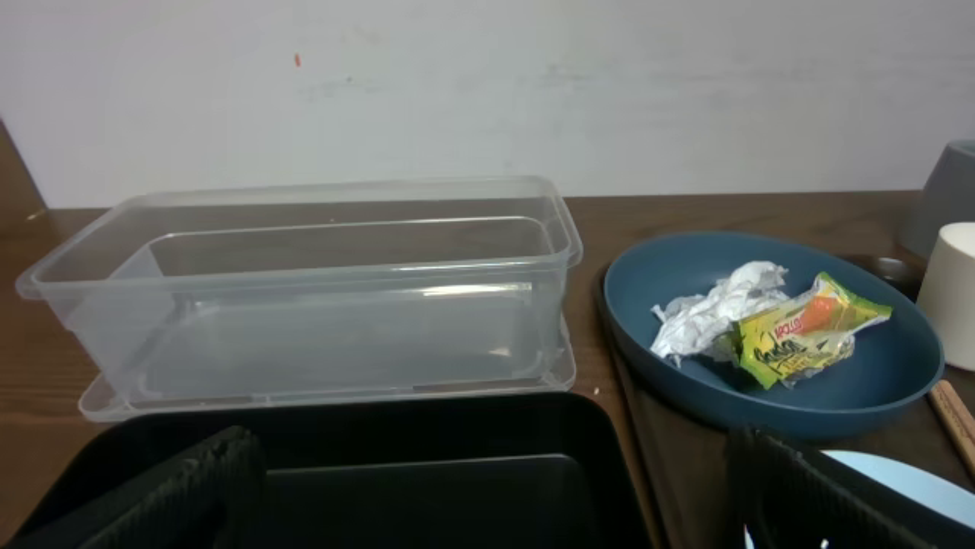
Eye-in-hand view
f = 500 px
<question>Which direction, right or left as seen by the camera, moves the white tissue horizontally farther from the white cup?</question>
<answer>left</answer>
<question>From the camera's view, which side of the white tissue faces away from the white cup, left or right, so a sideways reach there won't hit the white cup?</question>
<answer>left</answer>
